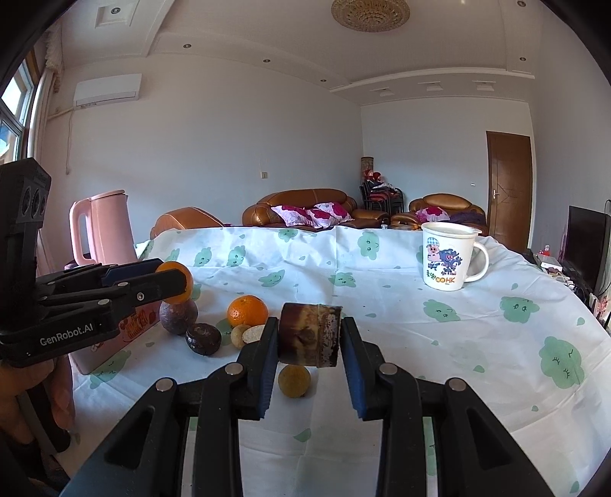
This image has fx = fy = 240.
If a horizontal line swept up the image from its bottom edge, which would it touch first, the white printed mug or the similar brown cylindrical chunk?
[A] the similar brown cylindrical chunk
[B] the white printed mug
[A] the similar brown cylindrical chunk
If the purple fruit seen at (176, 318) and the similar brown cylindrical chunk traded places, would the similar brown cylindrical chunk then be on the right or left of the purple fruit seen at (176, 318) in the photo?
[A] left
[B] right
[A] left
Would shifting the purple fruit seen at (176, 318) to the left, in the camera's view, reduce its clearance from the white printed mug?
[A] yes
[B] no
[B] no
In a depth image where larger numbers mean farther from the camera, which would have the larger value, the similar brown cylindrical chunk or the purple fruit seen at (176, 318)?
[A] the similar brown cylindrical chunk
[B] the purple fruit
[B] the purple fruit
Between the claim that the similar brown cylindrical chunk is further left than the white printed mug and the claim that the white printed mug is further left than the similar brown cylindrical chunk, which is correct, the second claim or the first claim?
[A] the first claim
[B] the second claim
[A] the first claim
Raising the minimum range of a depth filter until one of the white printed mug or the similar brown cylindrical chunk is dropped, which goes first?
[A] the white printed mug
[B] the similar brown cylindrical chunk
[B] the similar brown cylindrical chunk
